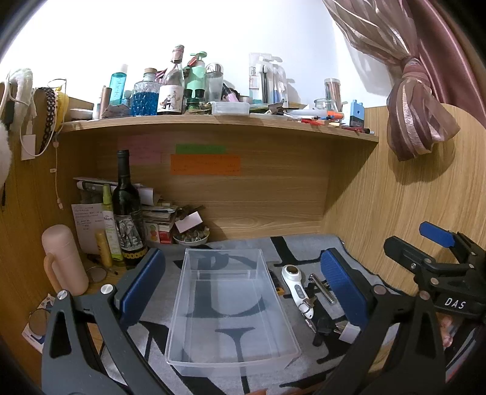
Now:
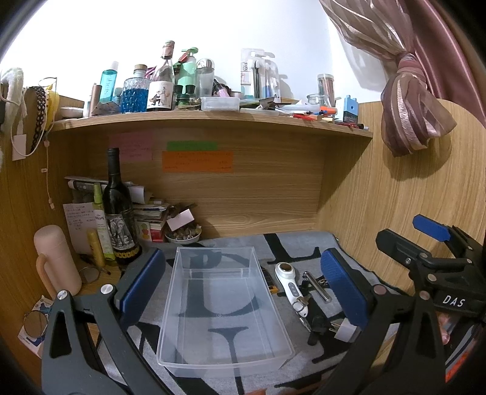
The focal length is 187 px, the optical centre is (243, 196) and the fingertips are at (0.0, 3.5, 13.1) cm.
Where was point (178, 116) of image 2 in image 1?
[188, 120]
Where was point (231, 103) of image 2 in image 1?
[241, 108]
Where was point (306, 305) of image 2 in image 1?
[311, 307]
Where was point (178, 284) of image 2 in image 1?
[186, 285]
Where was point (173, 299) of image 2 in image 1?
[182, 299]
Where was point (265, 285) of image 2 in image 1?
[272, 287]
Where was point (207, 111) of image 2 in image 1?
[217, 115]
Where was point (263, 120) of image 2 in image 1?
[272, 125]
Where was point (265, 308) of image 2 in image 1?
[271, 309]
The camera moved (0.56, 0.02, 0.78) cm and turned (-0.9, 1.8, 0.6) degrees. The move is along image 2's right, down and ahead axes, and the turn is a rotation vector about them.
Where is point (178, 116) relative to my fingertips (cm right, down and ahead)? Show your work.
Same point in image 1: (188, 120)
Lens distortion: too large to triangulate
Estimated depth ~ 28.7 cm
Right of the camera ~ -11.2 cm
Down from the camera ~ -13.8 cm
Offset = (right, down, depth) - fingertips = (-11.2, -13.8, 28.7) - (0.0, 3.5, 13.1) = (-11.2, -17.3, 15.6) cm
Between the fingers? no
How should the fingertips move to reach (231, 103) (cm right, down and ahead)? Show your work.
Same point in image 1: (241, 108)
Lens distortion: small
Without the rotation = (241, 108) rotated by (0.9, -1.8, -0.6) degrees = (234, 104)
Disparity in x = 234 - 231 = 3 px, too small to triangulate
Estimated depth ~ 27.9 cm
Right of the camera ~ -1.9 cm
Down from the camera ~ -15.2 cm
Offset = (right, down, depth) - fingertips = (-1.9, -15.2, 27.9) - (0.0, 3.5, 13.1) = (-1.9, -18.7, 14.8) cm
Between the fingers? no
